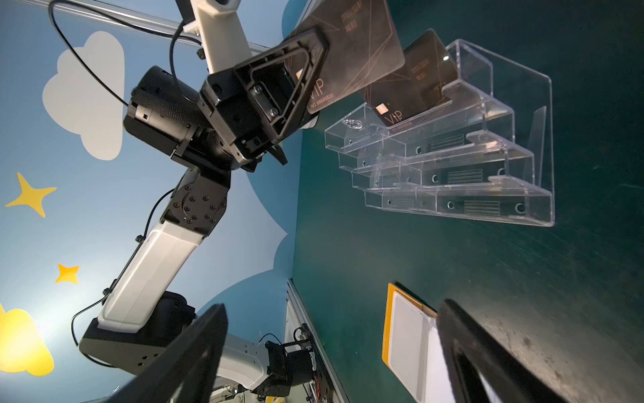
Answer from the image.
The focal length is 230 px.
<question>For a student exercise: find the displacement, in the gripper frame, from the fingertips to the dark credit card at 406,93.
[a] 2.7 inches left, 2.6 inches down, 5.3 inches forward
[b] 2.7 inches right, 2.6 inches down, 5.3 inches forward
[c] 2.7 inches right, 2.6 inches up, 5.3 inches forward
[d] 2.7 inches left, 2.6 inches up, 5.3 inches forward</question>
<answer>[c]</answer>
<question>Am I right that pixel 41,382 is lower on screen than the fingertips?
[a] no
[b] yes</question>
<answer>[b]</answer>
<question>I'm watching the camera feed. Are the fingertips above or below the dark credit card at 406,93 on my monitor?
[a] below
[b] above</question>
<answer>[a]</answer>
